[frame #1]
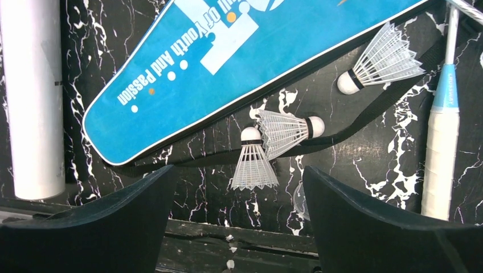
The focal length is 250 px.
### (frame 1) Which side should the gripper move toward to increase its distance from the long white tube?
Right

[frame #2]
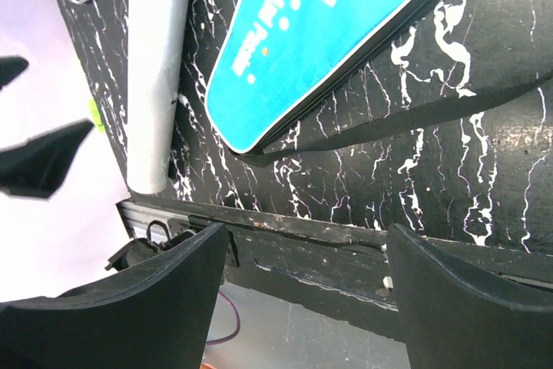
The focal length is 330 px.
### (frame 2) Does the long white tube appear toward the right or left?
Left

